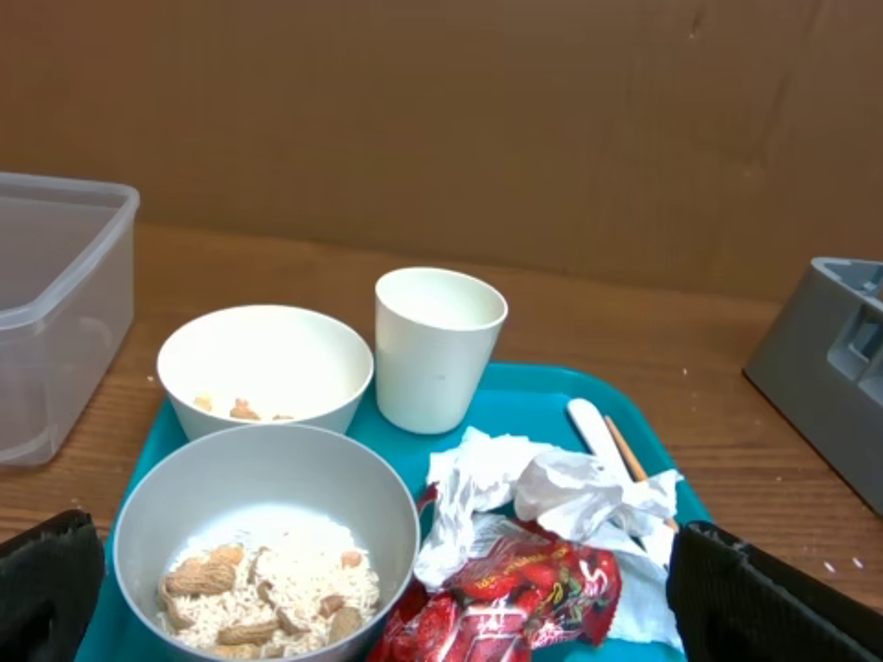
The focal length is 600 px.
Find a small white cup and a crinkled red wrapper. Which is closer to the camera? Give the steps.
Small white cup: at (433, 377), depth ~ 33.6 cm
Crinkled red wrapper: at (530, 596), depth ~ 21.3 cm
Depths: 21.3 < 33.6
Answer: crinkled red wrapper
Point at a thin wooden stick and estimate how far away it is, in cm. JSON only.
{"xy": [620, 442], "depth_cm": 38.0}
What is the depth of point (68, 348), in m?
0.307
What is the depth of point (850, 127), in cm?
54.6
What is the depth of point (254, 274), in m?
0.534
